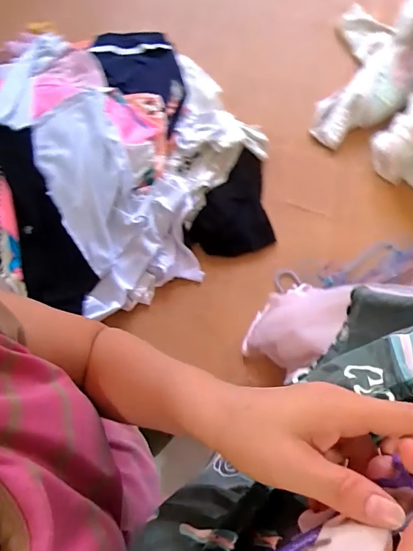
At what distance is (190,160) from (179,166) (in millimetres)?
35

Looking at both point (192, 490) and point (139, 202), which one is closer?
point (192, 490)

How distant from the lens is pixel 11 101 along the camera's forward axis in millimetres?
1075

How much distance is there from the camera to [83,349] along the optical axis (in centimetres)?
39.5

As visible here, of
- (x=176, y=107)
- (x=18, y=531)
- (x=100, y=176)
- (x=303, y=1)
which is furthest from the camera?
(x=303, y=1)

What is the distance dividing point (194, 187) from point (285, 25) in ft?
2.624

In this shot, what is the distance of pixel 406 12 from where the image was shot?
1055mm

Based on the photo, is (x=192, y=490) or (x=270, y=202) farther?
(x=270, y=202)

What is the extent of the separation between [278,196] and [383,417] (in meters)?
0.896

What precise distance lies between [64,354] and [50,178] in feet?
2.319

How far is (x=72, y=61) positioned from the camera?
3.795 ft

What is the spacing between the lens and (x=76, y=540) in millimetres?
288

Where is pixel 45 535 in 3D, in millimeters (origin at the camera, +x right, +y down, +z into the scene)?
(-96, 155, 248)

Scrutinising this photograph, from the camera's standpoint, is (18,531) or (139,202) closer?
(18,531)

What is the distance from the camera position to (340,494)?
0.216 m

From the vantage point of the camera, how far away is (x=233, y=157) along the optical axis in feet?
3.519

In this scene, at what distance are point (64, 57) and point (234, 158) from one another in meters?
0.578

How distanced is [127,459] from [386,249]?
32.35 inches

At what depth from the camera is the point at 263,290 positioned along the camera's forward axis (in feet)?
3.541

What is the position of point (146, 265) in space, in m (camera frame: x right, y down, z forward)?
(-0.144, -0.024, 0.991)

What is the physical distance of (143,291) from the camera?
987 mm

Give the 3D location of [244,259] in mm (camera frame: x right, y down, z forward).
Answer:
(98, -42, 1052)

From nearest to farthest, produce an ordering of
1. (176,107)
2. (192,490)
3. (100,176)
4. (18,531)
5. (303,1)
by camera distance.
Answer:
(18,531)
(192,490)
(100,176)
(176,107)
(303,1)
